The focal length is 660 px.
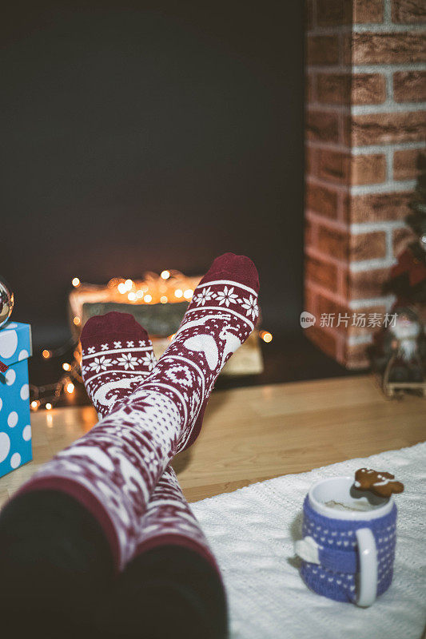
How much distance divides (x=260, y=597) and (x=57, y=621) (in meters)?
0.27

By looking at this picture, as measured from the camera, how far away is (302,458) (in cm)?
111

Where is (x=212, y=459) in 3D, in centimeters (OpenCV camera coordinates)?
(0, 24, 112)

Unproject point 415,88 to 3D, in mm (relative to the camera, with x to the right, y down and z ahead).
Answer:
(447, -511, 1459)

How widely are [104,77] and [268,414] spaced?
89 centimetres

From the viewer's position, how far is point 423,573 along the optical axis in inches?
30.6

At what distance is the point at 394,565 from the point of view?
0.79 m

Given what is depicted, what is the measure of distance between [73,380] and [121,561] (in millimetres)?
943

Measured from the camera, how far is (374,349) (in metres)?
1.47

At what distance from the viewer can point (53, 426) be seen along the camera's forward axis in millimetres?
1259

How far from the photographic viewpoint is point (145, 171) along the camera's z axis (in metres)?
1.66

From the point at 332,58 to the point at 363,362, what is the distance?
0.70 metres

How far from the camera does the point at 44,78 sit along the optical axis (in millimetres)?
1541

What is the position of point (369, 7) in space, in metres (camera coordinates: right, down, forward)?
(0.33, -0.65, 1.38)

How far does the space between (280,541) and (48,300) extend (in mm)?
1023

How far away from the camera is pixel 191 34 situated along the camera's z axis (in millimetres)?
1586

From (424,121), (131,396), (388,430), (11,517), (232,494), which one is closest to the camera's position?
(11,517)

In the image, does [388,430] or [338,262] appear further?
[338,262]

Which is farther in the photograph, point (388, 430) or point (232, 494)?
point (388, 430)

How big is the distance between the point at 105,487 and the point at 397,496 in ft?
1.79

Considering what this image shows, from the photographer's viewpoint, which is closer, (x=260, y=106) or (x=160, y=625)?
(x=160, y=625)

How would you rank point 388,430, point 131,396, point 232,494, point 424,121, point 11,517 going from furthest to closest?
point 424,121
point 388,430
point 232,494
point 131,396
point 11,517

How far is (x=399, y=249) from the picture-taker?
5.02ft
